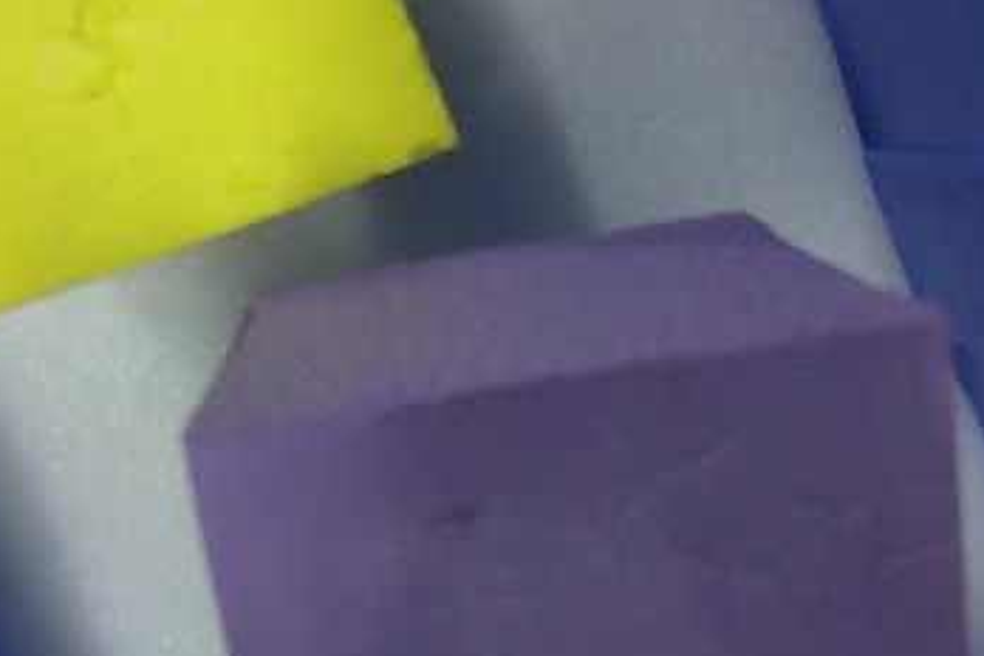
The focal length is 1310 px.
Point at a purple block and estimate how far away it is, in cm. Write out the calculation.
Location: (583, 524)
Edges: (231, 634), (960, 592)
Apparent size = √((960 − 231)² + (634 − 592)²) = 730 px
True size ≈ 5.8 cm
Distance = focal length × true size ÷ apparent size = 1310 × 5.8 ÷ 730 = 10.4 cm
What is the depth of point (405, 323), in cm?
12.0
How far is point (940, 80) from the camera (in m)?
0.177
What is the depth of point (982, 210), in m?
0.178
